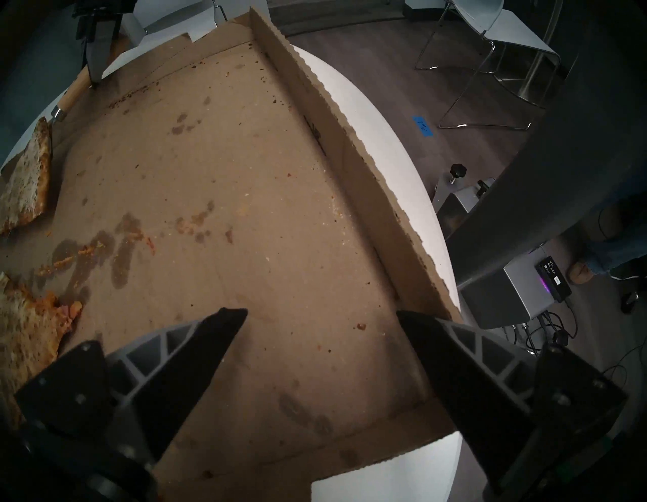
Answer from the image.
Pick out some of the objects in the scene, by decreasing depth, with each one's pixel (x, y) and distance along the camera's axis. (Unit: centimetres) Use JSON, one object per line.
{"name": "blue tape piece", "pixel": [421, 122], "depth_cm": 119.5}
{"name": "black electronic box", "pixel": [550, 275], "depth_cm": 50.3}

